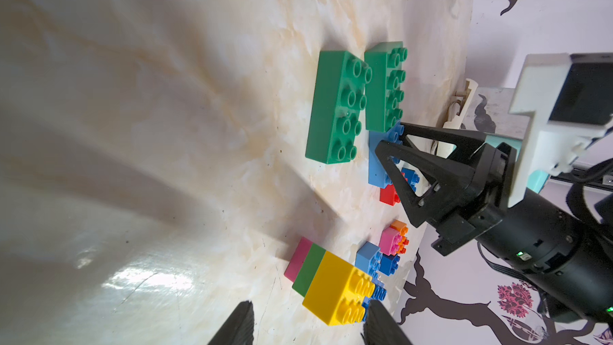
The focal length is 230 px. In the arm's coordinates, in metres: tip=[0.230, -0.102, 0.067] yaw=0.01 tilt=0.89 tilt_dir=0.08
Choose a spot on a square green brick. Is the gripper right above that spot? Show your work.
Square green brick: at (315, 256)
Spot straight below the gripper: (230, 257)
Offset right in the image ~ 0.037 m
Offset up in the image ~ -0.006 m
Image right, in the arm's axes = (cos(yaw), sin(yaw)) = (cos(0.01), sin(0.01)) = (1.000, 0.010)
Image up, in the arm's axes = (-sin(yaw), cos(yaw)) = (-0.010, 1.000)
Move = offset right * image right + offset up * image up = 0.037 * (1.000, 0.010) + (-0.006) * (-0.010, 1.000) = (0.037, -0.006) m
Target = tip + move = (0.230, -0.102) + (0.037, -0.006) = (0.267, -0.108) m
Distance to move = sqrt(0.037**2 + (-0.006)**2) = 0.037 m
Lined up (within 0.02 m)? 0.037 >= 0.02, so no
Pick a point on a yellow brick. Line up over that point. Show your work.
Yellow brick: at (342, 284)
Spot straight below the gripper: (230, 257)
Offset right in the image ~ 0.032 m
Offset up in the image ~ -0.009 m
Image right, in the arm's axes = (cos(yaw), sin(yaw)) = (cos(0.01), sin(0.01)) = (1.000, 0.010)
Image up, in the arm's axes = (-sin(yaw), cos(yaw)) = (-0.010, 1.000)
Move = offset right * image right + offset up * image up = 0.032 * (1.000, 0.010) + (-0.009) * (-0.010, 1.000) = (0.032, -0.009) m
Target = tip + move = (0.230, -0.102) + (0.032, -0.009) = (0.262, -0.111) m
Distance to move = sqrt(0.032**2 + (-0.009)**2) = 0.033 m
Lined up to begin with (within 0.02 m)? 0.033 >= 0.02, so no
